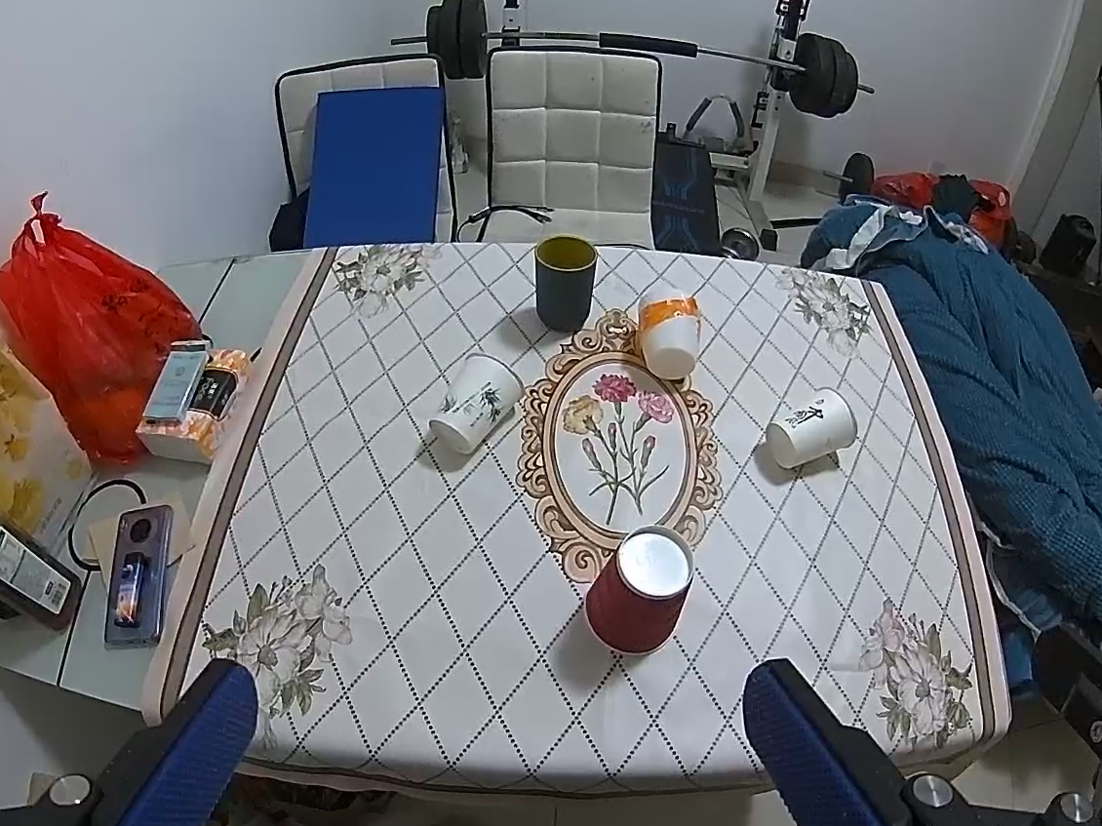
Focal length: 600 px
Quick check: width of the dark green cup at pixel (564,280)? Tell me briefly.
Maybe 7 cm.
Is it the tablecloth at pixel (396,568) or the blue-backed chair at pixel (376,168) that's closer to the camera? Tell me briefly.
The tablecloth, I think.
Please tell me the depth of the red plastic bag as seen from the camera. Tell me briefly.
56 cm or so.
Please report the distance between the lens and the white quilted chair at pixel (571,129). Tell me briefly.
Looks like 124 cm.
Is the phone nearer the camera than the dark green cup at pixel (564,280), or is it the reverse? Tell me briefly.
The phone.
